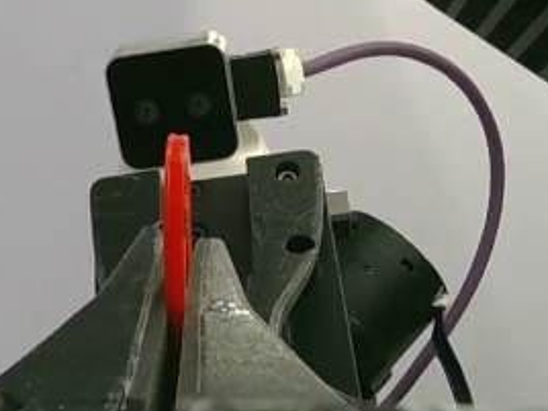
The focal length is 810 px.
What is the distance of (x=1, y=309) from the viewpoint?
34.93 inches

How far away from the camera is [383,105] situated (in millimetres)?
949

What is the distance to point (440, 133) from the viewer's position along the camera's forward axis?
944 mm

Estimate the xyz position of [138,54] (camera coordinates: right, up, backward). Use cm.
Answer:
(-4.5, 5.0, -26.1)

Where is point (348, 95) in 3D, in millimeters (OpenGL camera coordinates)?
(86, 130, -949)

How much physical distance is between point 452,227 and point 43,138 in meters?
0.481

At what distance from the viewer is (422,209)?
923 millimetres

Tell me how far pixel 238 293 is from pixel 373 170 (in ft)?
2.721

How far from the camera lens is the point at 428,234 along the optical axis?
3.008 ft

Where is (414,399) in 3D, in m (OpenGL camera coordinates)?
(0.146, -0.204, -0.877)

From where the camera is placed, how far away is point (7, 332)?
0.882 m

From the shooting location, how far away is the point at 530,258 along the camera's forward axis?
917 mm

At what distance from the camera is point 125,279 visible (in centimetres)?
11.5

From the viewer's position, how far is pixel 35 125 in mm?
933

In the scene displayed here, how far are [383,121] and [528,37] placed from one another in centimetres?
277.6
